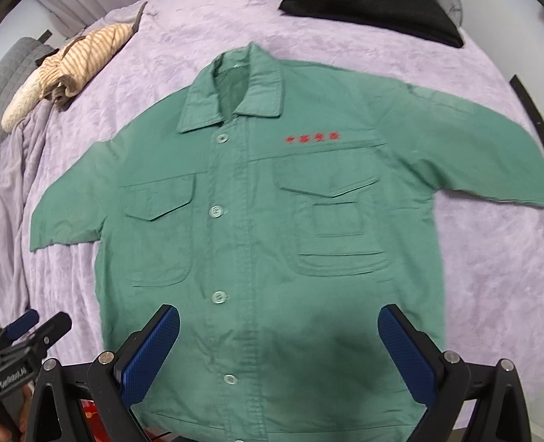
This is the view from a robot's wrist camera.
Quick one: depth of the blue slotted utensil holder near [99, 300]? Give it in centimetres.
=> not in frame
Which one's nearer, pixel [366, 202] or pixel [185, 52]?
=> pixel [366, 202]
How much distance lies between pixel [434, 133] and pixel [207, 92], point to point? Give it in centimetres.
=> 36.2
